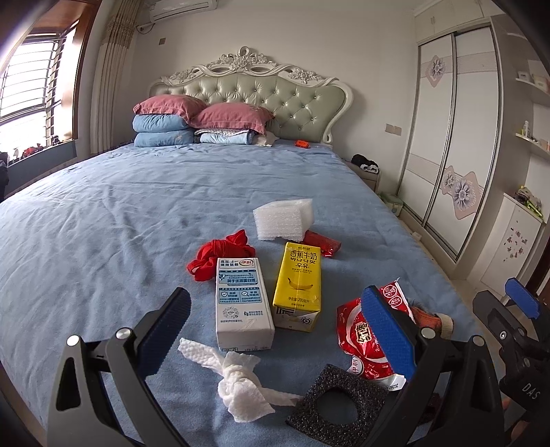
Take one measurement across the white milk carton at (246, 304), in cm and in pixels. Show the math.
True size ~ 5.1 cm
Edge pixels: (215, 305), (269, 304)
Size in the image = sqrt((269 - 215)**2 + (305 - 304)**2) = 54 px
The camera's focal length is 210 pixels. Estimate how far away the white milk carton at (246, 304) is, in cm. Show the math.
Depth = focal length * true size / size in the image = 210 * 5.1 / 54 = 19.8 cm
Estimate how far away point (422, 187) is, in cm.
161.6
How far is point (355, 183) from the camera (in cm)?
81.6
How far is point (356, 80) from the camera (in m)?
1.60
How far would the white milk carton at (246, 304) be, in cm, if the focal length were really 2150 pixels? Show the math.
Depth = focal length * true size / size in the image = 2150 * 5.1 / 54 = 203.1 cm
